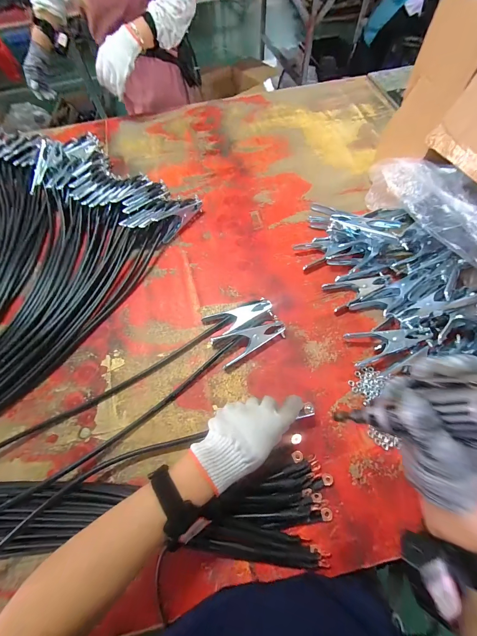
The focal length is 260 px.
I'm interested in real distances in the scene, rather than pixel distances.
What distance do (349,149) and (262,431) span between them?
785 mm

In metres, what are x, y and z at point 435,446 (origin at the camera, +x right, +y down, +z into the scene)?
(0.152, 0.099, 0.199)

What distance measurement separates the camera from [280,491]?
0.37 meters

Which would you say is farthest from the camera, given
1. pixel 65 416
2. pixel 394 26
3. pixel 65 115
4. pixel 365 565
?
pixel 65 115

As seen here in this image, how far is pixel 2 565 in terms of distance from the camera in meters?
0.36

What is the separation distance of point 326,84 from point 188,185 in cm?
59.8

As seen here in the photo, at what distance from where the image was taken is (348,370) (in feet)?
1.52

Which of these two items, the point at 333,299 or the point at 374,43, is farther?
the point at 374,43

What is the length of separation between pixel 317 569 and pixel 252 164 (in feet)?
2.79

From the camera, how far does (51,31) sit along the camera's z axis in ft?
2.95

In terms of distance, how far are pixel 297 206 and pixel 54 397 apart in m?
0.67

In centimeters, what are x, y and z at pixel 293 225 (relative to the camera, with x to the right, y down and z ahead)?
(13.3, -22.1, 62.0)

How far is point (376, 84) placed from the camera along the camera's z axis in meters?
0.85

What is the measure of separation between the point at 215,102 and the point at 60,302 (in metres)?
0.83

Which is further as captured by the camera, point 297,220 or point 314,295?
point 297,220

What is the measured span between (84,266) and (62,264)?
58 millimetres

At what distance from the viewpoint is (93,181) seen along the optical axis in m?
0.66

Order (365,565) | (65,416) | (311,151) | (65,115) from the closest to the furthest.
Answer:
(365,565), (65,416), (311,151), (65,115)

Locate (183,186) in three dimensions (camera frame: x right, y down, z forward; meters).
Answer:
(-0.146, -0.347, 0.682)

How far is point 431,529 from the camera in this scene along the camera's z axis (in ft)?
0.83

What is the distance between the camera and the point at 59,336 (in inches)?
20.03

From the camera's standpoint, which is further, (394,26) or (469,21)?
(394,26)

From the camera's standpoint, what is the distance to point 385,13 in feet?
5.31
